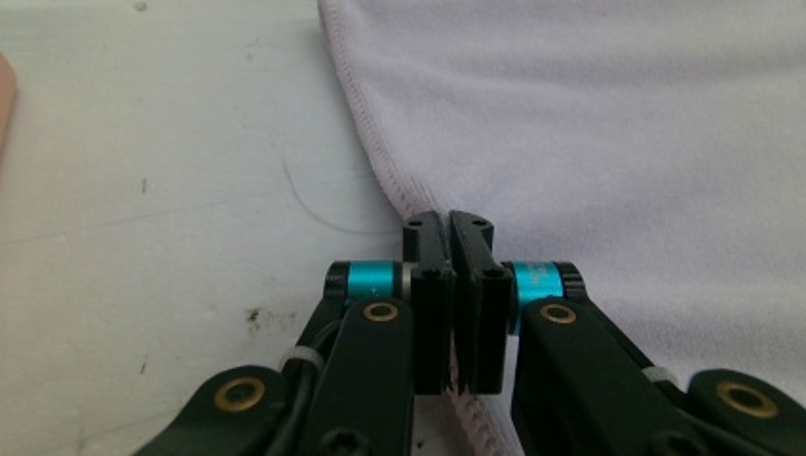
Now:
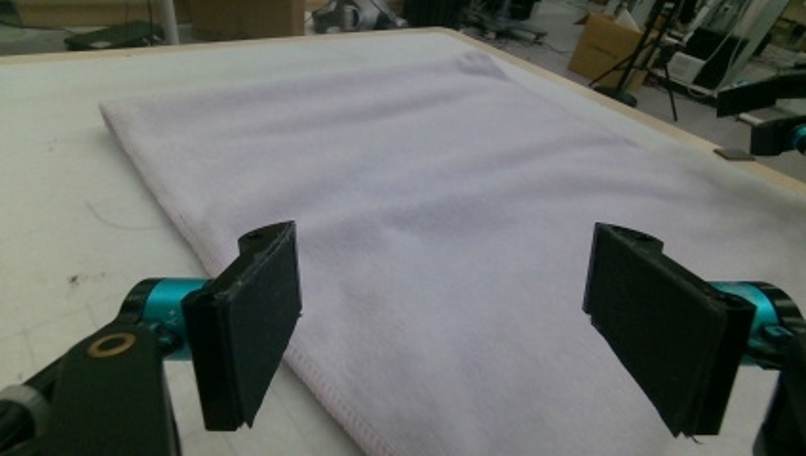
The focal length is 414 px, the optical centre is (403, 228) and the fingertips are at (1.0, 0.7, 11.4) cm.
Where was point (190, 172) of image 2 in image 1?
[421, 122]
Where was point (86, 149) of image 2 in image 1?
[292, 61]
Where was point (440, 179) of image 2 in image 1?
out of view
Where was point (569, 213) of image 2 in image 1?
out of view
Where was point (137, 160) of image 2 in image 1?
[352, 91]
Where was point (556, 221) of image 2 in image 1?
out of view
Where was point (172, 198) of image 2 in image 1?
[390, 160]
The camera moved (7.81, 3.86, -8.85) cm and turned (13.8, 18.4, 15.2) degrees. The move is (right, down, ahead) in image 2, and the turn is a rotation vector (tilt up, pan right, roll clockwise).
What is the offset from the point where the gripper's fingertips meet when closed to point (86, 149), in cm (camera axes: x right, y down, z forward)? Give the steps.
In image 1: (292, 61)
Lens distortion: small
Corrected for the turn = (292, 61) rotated by (-13.8, -18.4, -15.2) degrees = (110, 207)
Parallax in y = 207 - 149 = 58 px
Pixels from centre = 207 - 228 = -21 px
Depth = (focal length × move down - pixels from centre × move ahead) / parallax = (414 × 3.86 - (-21) × (-8.85)) / 58 = (1598.04 - 185.85) / 58 = 1412.19 / 58 = 24.3 cm
Right of the camera ≈ -18.8 cm
Down from the camera ≈ -4.7 cm
From the fingertips = (right, down, depth) - fingertips = (-18.8, -4.7, 24.3) - (1.0, 0.7, 11.4) = (-19.8, -5.4, 12.9) cm
If I closed now, would that point be between the fingertips? no
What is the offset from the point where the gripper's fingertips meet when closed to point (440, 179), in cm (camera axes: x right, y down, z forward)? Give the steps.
In image 1: out of view, so can't triangulate
Depth by eye ≈ 28.1 cm
Right of the camera = (x - centre x) × depth / focal length = (440 - 403) × 28.1 / 414 = 2.5 cm
Down from the camera = (y - centre y) × depth / focal length = (179 - 228) × 28.1 / 414 = -3.3 cm
From the fingertips = (right, down, depth) - fingertips = (2.5, -3.3, 28.1) - (1.0, 0.7, 11.4) = (1.5, -4.0, 16.7) cm
If I closed now, would that point be between the fingertips? no
